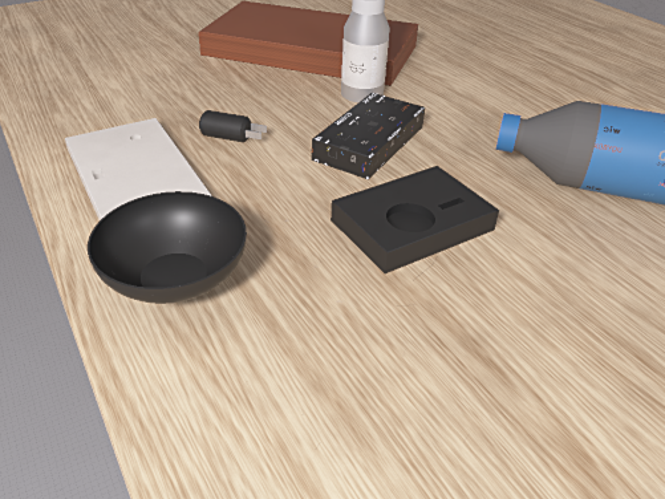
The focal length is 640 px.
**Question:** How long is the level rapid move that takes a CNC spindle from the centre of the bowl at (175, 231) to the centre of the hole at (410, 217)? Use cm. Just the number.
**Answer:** 16.6

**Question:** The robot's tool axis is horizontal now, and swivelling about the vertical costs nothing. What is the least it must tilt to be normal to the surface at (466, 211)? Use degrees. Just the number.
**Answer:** 89

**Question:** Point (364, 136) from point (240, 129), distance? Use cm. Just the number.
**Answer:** 10.6

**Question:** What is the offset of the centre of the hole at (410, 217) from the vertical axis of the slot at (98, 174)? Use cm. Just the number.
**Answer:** 24.6

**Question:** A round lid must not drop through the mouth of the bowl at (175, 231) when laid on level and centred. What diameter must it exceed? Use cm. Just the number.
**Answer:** 9.6

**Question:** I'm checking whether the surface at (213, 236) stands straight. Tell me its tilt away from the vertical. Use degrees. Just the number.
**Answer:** 49

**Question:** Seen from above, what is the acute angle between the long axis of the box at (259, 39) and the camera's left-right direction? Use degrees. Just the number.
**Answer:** 19

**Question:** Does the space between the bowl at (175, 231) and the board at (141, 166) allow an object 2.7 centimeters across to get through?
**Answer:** nope

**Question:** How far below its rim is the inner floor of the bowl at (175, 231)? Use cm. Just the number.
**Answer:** 3.2

